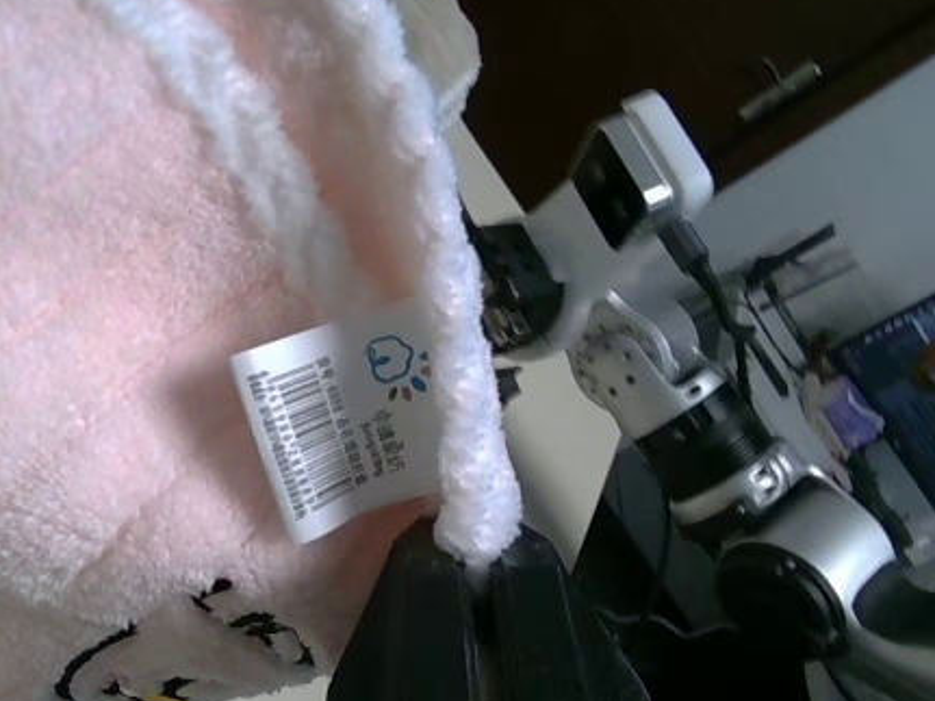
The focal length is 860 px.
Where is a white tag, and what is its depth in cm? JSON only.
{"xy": [339, 393], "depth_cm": 11.7}
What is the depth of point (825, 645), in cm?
39.3
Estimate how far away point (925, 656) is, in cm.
37.6
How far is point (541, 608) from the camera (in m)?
0.094
